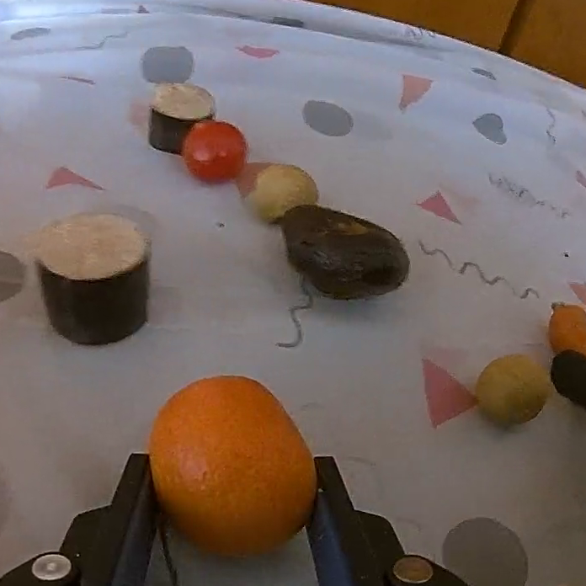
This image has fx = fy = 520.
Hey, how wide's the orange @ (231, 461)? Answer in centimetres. 3.4
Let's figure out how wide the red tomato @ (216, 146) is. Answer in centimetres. 2.8
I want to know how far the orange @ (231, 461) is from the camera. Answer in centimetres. 10.3
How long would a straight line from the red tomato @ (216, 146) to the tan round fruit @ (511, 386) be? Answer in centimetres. 15.3
